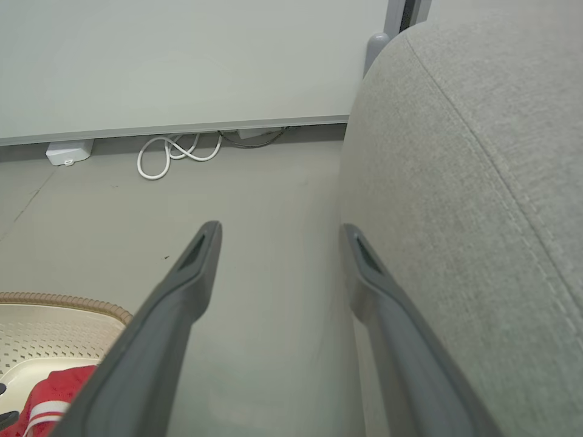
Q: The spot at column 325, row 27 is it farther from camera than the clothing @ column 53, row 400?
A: Yes
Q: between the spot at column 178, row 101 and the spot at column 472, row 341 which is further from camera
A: The spot at column 178, row 101
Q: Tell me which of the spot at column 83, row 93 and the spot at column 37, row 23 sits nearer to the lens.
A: The spot at column 37, row 23
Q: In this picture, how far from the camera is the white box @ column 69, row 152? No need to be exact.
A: 68 cm
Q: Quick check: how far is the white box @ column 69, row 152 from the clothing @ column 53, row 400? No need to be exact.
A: 61 cm
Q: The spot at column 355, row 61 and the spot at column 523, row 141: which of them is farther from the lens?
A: The spot at column 355, row 61
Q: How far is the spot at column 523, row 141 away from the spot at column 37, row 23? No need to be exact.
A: 71 cm
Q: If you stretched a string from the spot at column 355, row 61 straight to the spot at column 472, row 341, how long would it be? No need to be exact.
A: 56 cm
